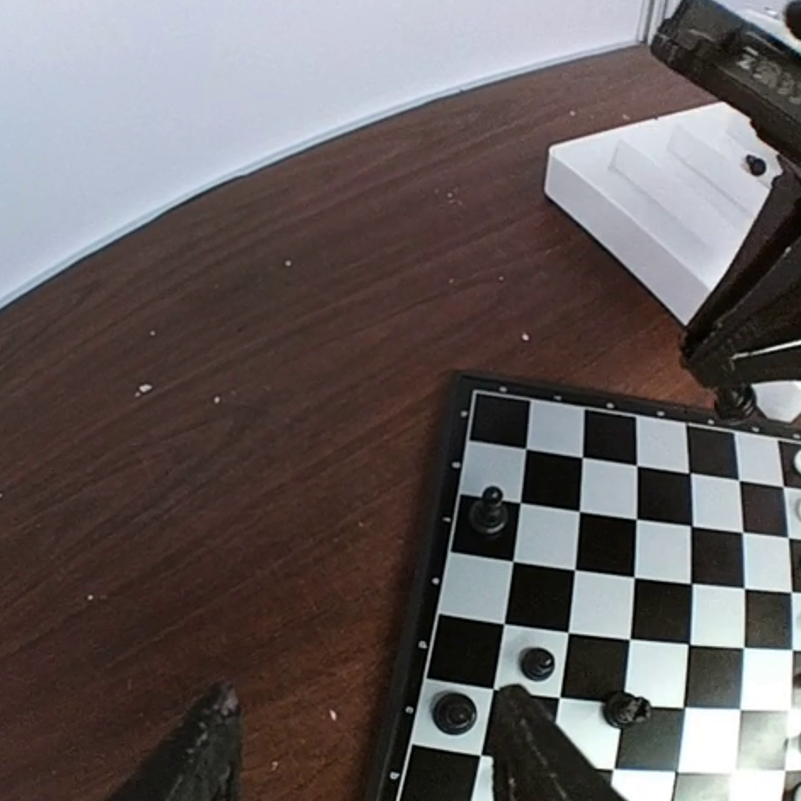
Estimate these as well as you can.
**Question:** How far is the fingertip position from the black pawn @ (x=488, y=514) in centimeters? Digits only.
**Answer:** 19.1

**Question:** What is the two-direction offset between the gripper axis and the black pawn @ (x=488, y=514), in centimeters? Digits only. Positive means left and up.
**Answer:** (-5.9, -7.0)

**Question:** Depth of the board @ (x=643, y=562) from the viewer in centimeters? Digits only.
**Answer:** 25.9

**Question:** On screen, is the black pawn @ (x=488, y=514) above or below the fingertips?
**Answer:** above

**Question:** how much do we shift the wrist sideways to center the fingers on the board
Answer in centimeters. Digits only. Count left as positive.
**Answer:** -13.9

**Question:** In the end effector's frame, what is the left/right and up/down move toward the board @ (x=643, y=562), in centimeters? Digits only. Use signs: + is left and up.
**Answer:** (-13.9, -8.7)

